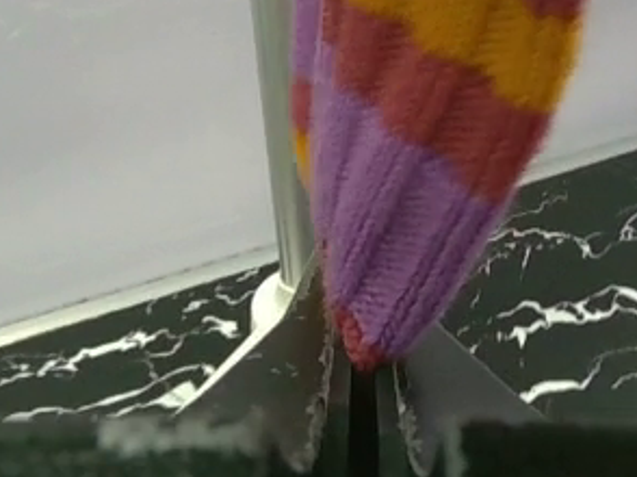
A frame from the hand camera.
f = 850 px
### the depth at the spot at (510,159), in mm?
76

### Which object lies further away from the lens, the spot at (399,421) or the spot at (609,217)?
spot at (609,217)

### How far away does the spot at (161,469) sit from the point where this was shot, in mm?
41

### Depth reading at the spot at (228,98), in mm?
494

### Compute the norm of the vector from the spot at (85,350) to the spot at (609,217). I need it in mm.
314

